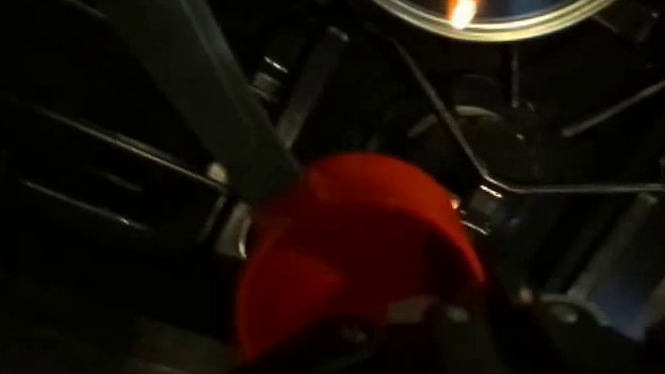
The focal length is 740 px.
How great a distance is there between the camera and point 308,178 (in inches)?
6.36

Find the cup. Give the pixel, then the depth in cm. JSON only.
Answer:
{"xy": [364, 235], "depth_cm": 15.4}

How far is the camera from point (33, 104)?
34.8cm

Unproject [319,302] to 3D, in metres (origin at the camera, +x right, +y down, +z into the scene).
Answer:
(-0.003, 0.025, 0.159)

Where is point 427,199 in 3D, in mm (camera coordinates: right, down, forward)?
(21, 3, 163)

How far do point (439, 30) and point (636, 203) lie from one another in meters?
0.187

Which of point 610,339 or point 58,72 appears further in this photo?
point 58,72

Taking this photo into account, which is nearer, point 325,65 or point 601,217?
point 325,65

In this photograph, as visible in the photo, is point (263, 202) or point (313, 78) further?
point (313, 78)

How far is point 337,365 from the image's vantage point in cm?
11.2

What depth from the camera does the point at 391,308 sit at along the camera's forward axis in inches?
6.18

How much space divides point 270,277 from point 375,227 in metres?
0.025

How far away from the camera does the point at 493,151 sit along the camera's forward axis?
1.305ft

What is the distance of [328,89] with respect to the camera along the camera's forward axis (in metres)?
0.374

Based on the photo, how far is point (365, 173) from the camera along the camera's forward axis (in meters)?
0.162

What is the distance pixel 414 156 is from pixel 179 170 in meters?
0.124

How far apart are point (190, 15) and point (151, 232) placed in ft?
0.847

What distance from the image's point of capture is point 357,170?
16.2 cm
